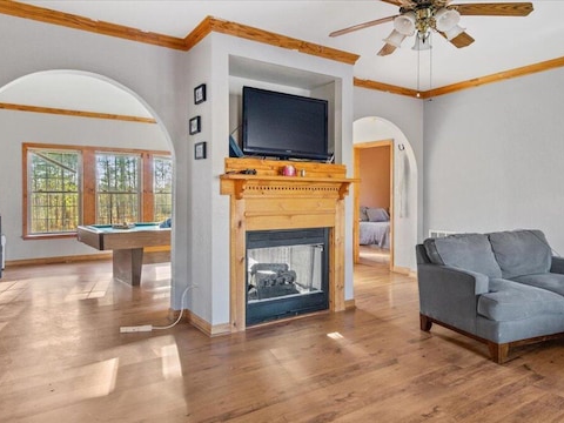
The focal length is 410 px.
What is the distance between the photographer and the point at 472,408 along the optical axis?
2.27 meters

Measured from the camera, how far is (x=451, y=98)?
5517 millimetres

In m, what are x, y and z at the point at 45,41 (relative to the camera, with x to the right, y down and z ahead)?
(-1.93, -1.38, 3.34)

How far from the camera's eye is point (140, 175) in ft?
26.1

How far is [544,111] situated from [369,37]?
2346mm

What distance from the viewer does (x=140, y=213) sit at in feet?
26.0

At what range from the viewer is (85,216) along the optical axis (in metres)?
7.43

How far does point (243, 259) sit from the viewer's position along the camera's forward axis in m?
3.67

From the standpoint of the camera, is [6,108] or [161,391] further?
[6,108]

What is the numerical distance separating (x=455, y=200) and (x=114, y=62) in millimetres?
4459

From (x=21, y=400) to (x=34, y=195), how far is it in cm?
572

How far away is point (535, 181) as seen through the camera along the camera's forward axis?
4.68m

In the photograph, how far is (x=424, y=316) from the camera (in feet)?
11.6

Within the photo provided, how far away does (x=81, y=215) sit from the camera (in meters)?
7.43

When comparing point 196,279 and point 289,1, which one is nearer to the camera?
point 289,1

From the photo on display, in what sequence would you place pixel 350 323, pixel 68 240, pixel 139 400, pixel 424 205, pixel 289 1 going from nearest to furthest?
pixel 139 400
pixel 289 1
pixel 350 323
pixel 424 205
pixel 68 240

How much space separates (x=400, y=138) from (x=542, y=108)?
182cm

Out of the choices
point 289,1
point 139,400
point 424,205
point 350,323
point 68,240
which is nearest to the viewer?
point 139,400

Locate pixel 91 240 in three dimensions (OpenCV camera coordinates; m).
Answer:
(-2.35, 0.36, 5.04)

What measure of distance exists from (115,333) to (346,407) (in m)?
2.18

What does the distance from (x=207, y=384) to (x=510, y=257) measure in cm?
287

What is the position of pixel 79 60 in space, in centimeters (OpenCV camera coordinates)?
(-172, -128, 347)

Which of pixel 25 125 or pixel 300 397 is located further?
pixel 25 125
